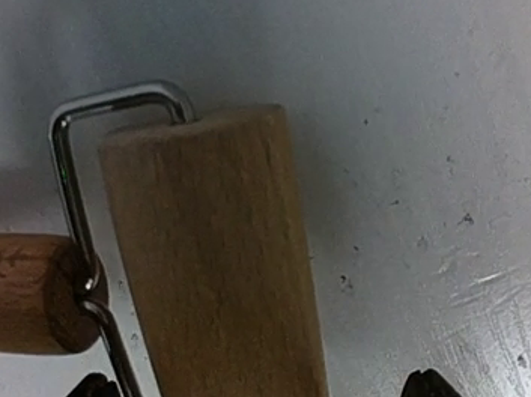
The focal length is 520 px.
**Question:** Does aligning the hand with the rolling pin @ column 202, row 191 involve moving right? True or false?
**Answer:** false

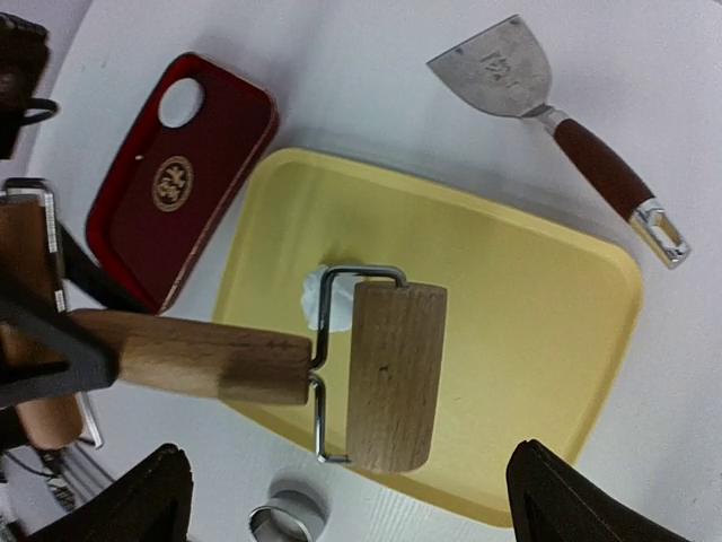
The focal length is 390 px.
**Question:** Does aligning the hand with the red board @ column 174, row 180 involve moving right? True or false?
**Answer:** false

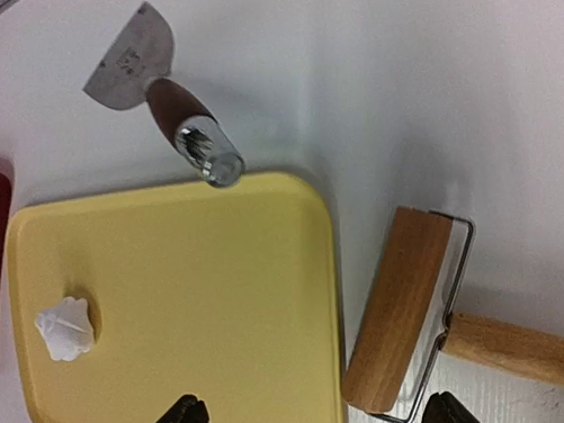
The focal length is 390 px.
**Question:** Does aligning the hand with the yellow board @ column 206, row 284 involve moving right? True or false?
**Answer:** false

